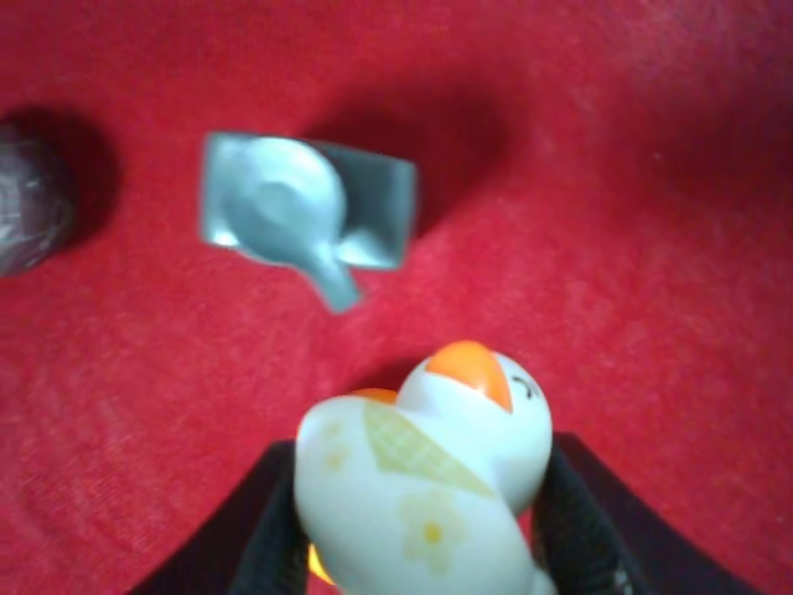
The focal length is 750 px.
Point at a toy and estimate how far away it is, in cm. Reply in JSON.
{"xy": [416, 477], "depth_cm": 9.4}
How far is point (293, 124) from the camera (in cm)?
31.2
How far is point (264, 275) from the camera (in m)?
0.33
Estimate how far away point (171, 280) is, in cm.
32.8
